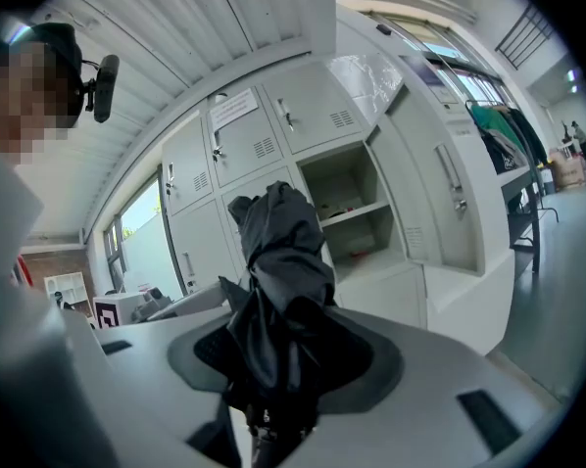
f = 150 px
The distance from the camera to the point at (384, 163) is 38.5 cm.
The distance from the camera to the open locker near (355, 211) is 48.1 cm.
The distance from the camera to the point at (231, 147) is 48.8 cm.
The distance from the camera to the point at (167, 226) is 132.1 cm.
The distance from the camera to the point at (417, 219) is 33.0 cm.
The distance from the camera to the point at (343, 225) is 83.4 cm.
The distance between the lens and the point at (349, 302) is 43.9 cm.
